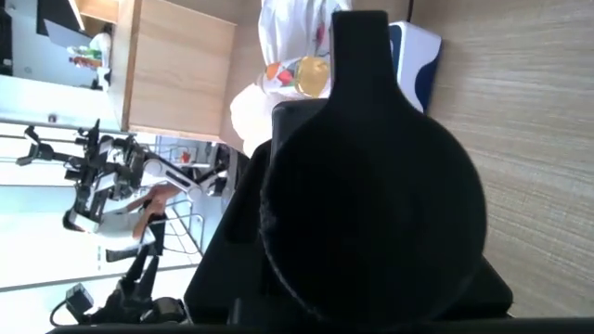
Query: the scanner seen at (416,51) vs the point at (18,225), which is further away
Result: The farther one is the point at (18,225).
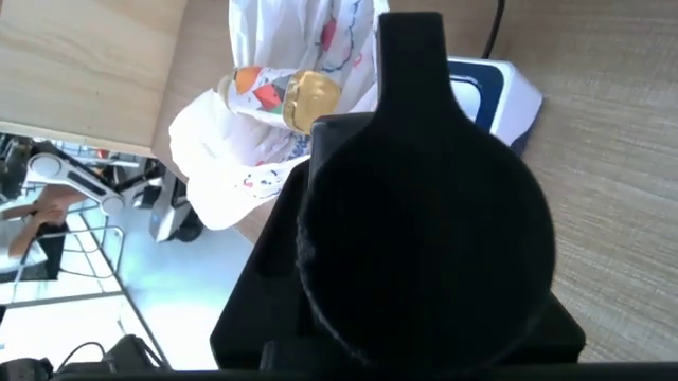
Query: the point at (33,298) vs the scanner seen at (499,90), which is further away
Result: The farther one is the point at (33,298).
